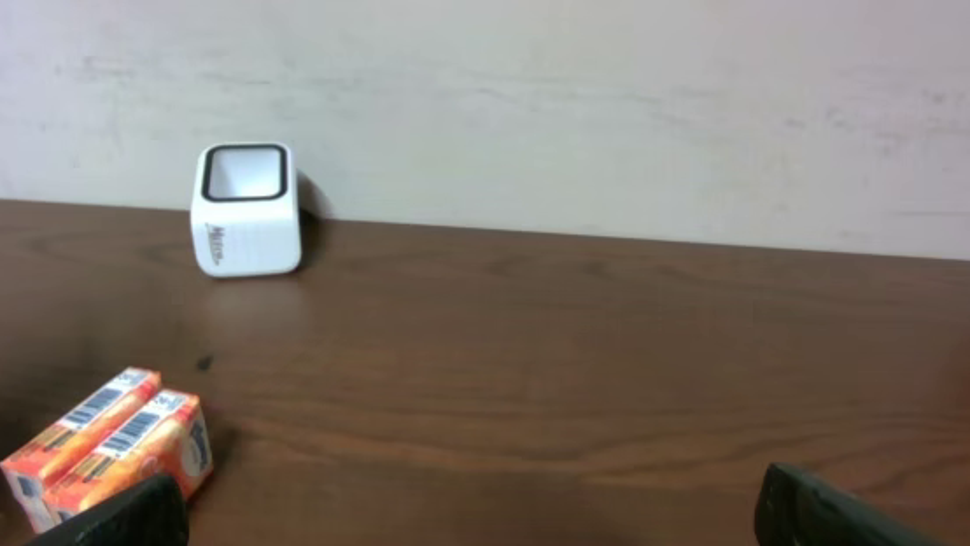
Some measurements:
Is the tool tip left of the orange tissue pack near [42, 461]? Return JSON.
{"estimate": false}

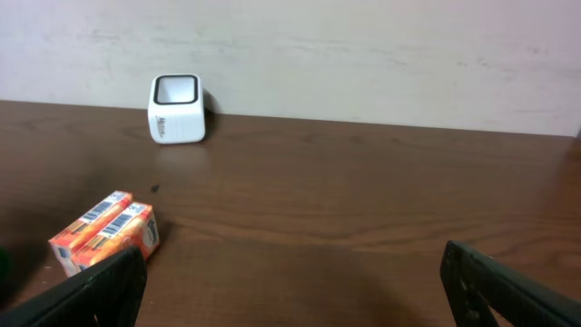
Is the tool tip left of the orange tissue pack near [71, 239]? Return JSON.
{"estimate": false}

